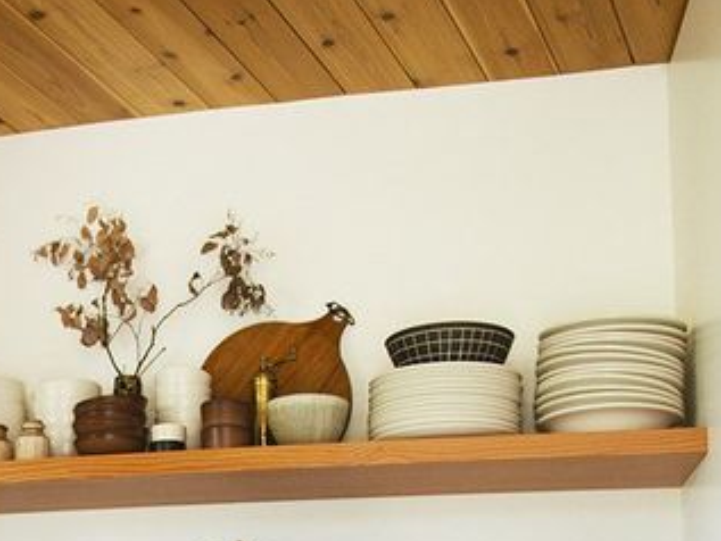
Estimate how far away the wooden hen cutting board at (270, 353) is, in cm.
379.3
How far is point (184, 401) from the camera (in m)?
3.752
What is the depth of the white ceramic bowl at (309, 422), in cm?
355.1
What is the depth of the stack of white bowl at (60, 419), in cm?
380.9
